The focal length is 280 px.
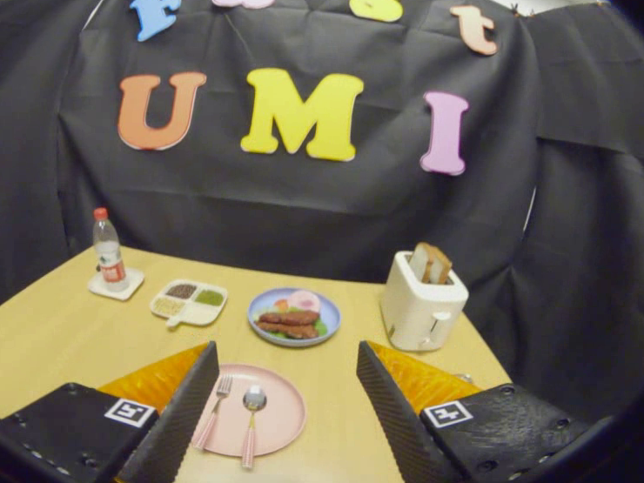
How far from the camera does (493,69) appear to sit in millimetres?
653

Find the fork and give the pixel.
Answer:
(213, 412)

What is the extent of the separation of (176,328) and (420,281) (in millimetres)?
524

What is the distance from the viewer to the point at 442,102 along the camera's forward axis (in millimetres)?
724

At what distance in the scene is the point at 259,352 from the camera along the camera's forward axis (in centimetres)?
49.3

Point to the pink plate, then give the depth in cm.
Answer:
(283,426), 32.1 cm

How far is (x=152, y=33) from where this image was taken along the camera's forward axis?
21.60 inches

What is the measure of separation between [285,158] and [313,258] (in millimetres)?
365

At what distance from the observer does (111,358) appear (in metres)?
0.353

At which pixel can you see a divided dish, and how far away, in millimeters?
[189,303], 563 millimeters

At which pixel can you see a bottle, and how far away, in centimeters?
[109, 251], 48.3 centimeters

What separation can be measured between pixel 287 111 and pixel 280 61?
0.191 meters

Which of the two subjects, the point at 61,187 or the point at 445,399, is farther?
the point at 61,187

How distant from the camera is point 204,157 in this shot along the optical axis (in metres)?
0.753

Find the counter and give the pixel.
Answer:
[65, 330]

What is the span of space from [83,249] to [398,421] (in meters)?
1.206

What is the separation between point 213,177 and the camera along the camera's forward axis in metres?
0.778

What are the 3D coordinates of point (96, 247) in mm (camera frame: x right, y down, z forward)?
(-494, 27, 470)

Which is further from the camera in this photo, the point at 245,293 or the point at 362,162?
the point at 362,162

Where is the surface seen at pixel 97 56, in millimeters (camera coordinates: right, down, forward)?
(-814, -769, 523)

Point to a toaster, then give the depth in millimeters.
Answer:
(421,305), 489 millimeters

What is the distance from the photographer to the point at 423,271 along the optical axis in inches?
22.64
